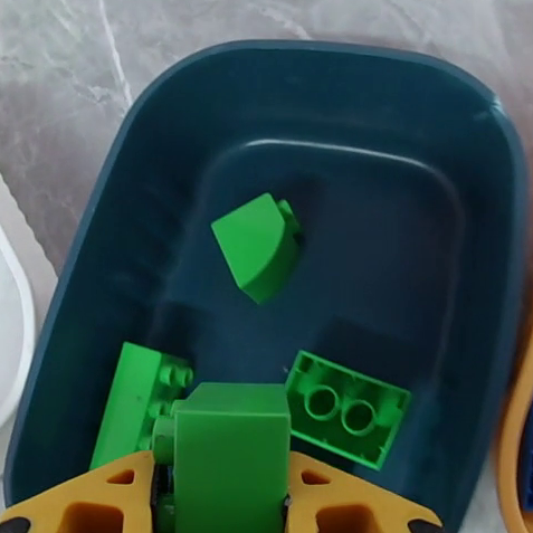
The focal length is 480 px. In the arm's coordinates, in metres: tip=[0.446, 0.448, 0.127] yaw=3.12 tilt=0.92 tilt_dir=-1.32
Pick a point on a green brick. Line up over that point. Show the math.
Green brick: at (232, 428)
Spot straight below the gripper: (225, 473)
Offset right in the image ≈ 0.010 m
Offset up in the image ≈ 0.010 m
Image right, in the arm's axes = (cos(yaw), sin(yaw)) = (cos(3.12), sin(3.12)) = (-1.000, 0.022)
Image up, in the arm's axes = (-sin(yaw), cos(yaw)) = (-0.022, -1.000)
Move = offset right × image right + offset up × image up = 0.010 × (-1.000, 0.022) + 0.010 × (-0.022, -1.000) = (-0.010, -0.010) m
Target = tip + move = (0.446, 0.448) + (-0.010, -0.010) = (0.436, 0.438) m
Distance to move = √((-0.010)² + (-0.010)²) = 0.014 m
Lined up before the move (within 0.02 m)? 0.014 < 0.02, so yes
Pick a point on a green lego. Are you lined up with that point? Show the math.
Green lego: at (344, 411)
Spot straight below the gripper: (225, 473)
Offset right in the image ≈ 0.019 m
Offset up in the image ≈ 0.014 m
Image right, in the arm's axes = (cos(yaw), sin(yaw)) = (cos(3.12), sin(3.12)) = (-1.000, 0.022)
Image up, in the arm's axes = (-sin(yaw), cos(yaw)) = (-0.022, -1.000)
Move = offset right × image right + offset up × image up = 0.019 × (-1.000, 0.022) + 0.014 × (-0.022, -1.000) = (-0.019, -0.014) m
Target = tip + move = (0.446, 0.448) + (-0.019, -0.014) = (0.427, 0.434) m
Distance to move = √((-0.019)² + (-0.014)²) = 0.024 m
Lined up (within 0.02 m)? 0.024 ≥ 0.02, so no
